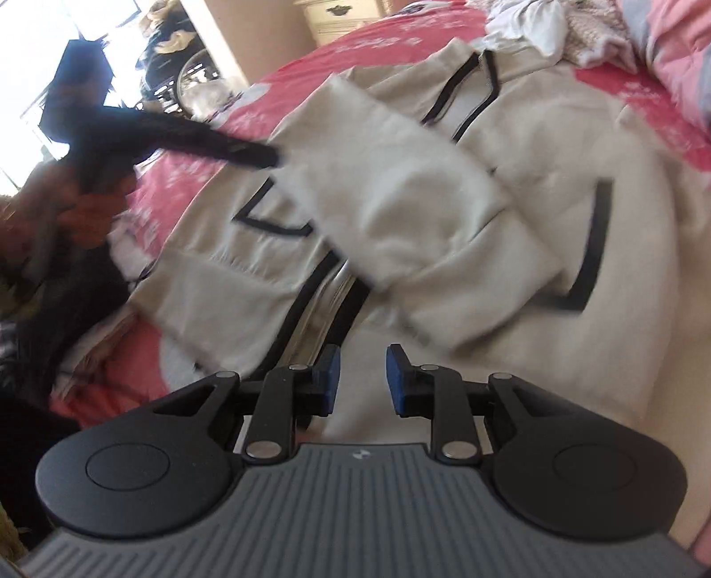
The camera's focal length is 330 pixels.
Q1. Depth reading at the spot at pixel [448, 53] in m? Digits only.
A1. 0.392

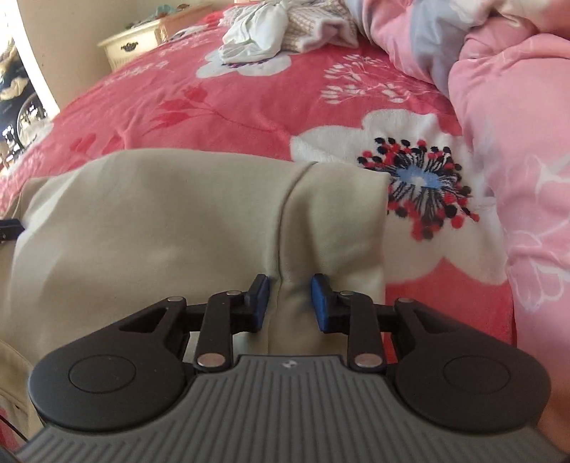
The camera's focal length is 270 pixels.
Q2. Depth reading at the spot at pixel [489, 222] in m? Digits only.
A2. 0.171

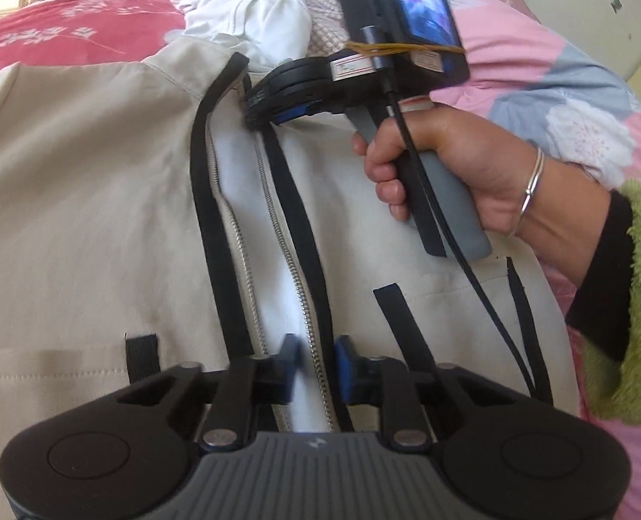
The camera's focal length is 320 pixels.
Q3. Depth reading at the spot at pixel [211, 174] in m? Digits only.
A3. 0.198

